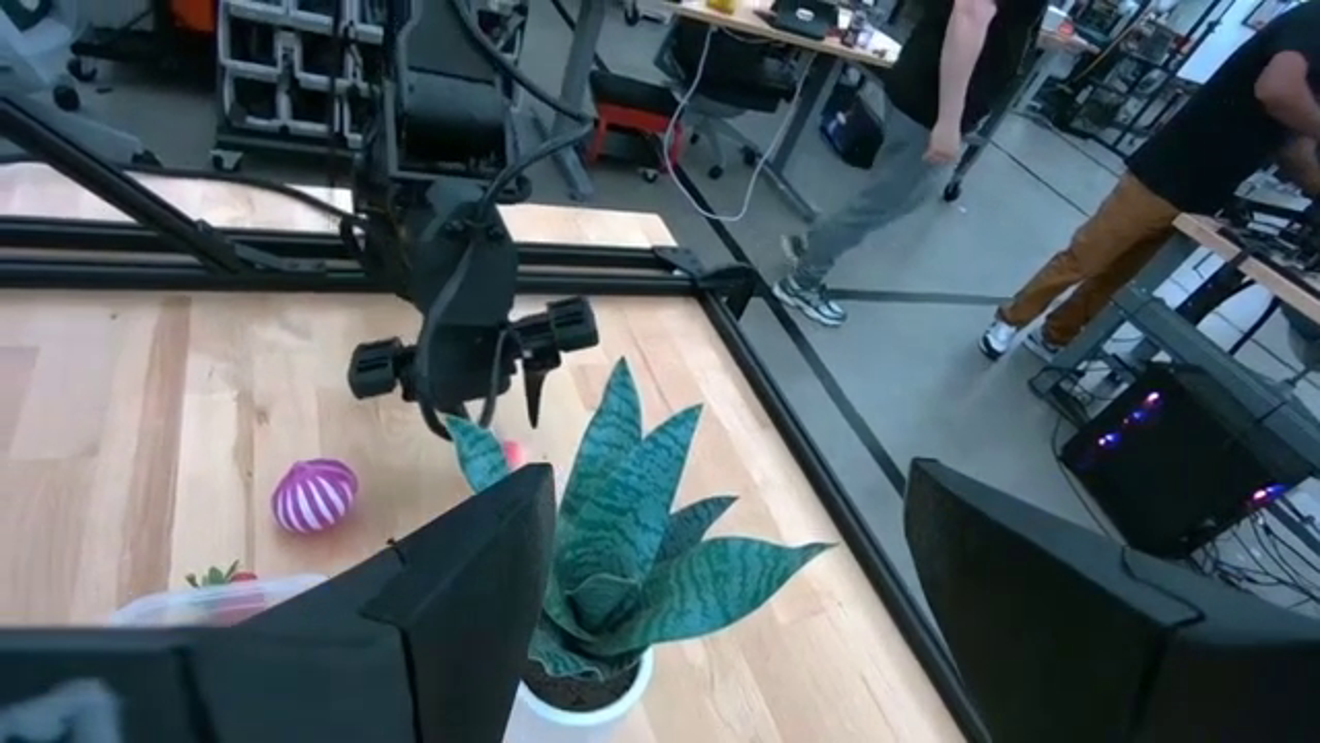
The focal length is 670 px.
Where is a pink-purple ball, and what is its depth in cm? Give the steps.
Position in the image: (314, 496)
Endpoints: (315, 461), (315, 531)
Apparent size = 531 - 461 = 70 px
True size ~ 4.9 cm
Depth = focal length * true size / apparent size = 670 * 4.9 / 70 = 46.9 cm
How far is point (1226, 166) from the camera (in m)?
2.11
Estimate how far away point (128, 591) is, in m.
0.41
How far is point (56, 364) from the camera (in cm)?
51.3
